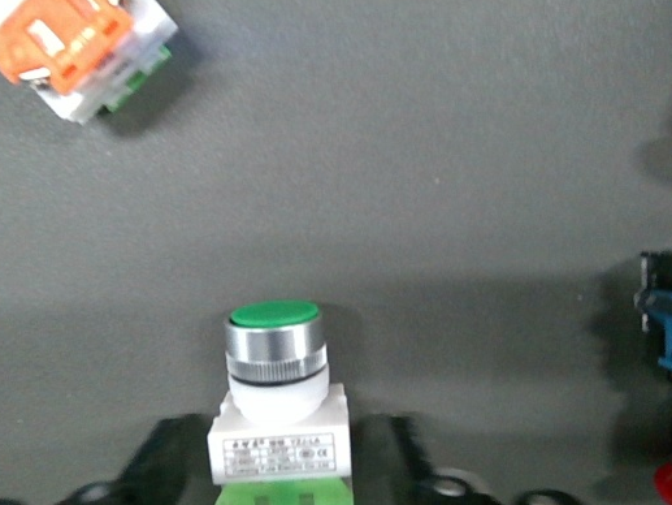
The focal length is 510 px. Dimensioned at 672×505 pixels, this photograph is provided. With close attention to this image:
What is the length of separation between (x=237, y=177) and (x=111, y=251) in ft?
0.145

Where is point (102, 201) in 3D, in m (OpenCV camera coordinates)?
(-0.069, -0.015, 0.146)

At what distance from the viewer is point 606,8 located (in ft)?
0.478

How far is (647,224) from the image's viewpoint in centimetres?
15.5

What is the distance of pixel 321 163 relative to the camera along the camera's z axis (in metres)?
0.148

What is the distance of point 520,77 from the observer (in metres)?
0.147

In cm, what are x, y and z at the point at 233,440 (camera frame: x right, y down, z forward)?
(-2.7, 5.0, 13.1)

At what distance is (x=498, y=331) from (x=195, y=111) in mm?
112

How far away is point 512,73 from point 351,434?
0.119 metres

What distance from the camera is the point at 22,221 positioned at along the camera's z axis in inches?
5.75

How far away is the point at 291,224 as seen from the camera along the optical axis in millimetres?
150

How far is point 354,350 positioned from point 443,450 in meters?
0.045

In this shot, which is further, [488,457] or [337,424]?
[488,457]

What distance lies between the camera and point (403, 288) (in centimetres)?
15.4

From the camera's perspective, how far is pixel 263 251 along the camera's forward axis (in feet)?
0.494

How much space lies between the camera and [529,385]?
0.160 meters

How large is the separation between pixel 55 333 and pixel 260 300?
0.211 feet

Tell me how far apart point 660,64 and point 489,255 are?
0.237ft

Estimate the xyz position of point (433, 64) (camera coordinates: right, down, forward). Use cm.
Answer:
(2.8, -5.3, 14.6)

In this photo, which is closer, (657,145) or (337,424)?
(337,424)
